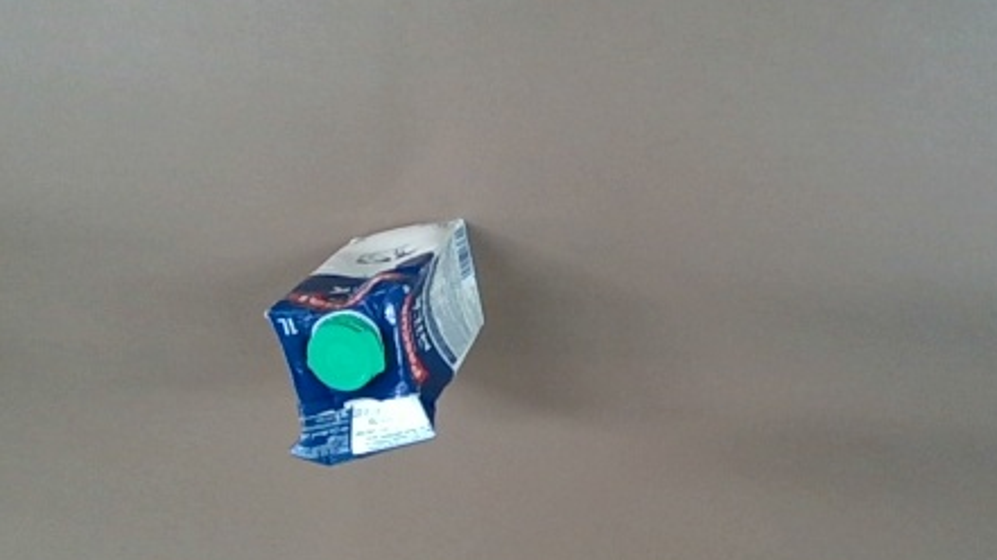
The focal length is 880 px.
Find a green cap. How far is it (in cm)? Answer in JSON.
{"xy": [344, 353], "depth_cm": 37.7}
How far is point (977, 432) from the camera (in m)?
0.560
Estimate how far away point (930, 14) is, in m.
0.493
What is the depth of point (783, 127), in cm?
51.7
